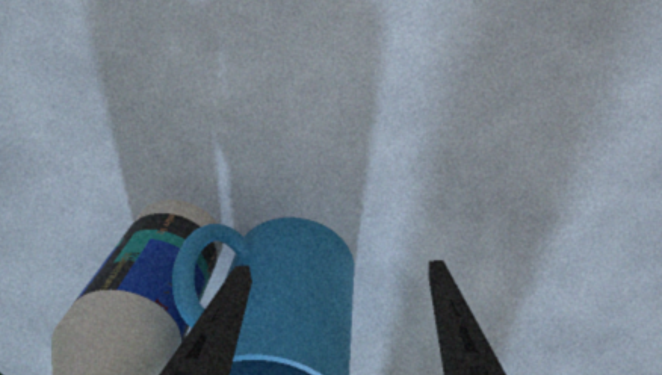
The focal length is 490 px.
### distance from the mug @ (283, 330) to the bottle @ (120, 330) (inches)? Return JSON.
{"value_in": 2.9}

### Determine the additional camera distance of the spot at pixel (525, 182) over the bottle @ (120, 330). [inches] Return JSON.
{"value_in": 2.3}

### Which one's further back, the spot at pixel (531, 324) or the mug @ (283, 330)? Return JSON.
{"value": "spot at pixel (531, 324)"}

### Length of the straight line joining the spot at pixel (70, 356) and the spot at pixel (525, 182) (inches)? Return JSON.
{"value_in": 9.9}

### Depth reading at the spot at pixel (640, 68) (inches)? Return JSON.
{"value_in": 9.8}

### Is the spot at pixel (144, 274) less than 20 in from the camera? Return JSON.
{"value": true}

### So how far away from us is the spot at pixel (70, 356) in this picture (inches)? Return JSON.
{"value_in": 8.9}

